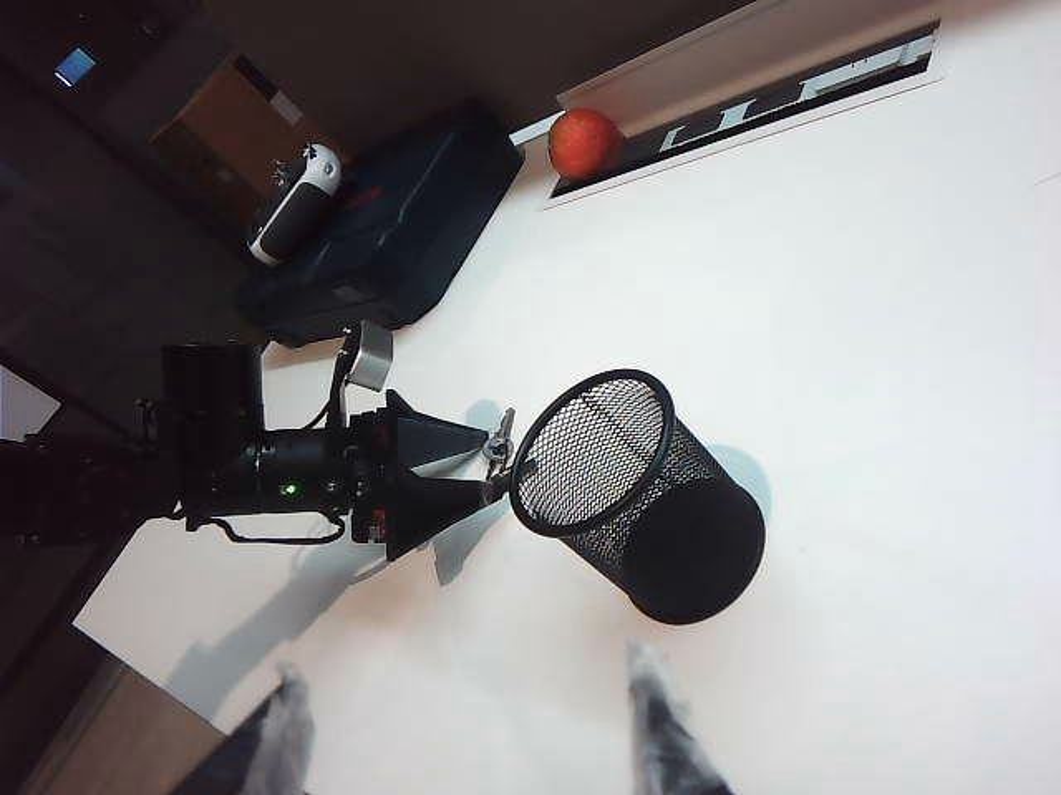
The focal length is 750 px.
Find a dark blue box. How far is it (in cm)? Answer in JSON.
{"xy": [392, 216], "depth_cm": 78.6}
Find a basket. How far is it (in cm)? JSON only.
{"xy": [639, 496], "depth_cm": 31.3}
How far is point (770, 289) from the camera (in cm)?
48.6
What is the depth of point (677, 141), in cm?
68.5
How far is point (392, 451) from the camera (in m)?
0.561
